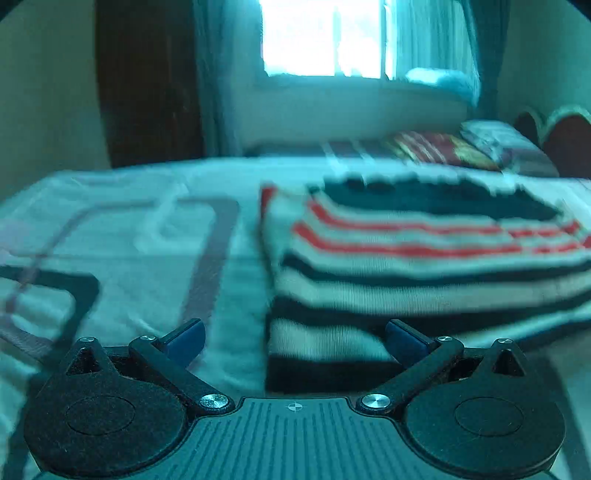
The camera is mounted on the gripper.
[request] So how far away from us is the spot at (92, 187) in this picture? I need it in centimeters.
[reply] 38.0 centimeters
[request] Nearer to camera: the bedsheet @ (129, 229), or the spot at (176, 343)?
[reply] the spot at (176, 343)
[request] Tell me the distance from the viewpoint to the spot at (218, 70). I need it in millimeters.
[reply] 1325 millimeters
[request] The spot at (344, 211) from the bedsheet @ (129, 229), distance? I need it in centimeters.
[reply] 23.1 centimeters
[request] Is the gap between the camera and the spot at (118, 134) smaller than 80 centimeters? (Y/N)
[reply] N
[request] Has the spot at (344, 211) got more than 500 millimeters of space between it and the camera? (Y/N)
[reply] N
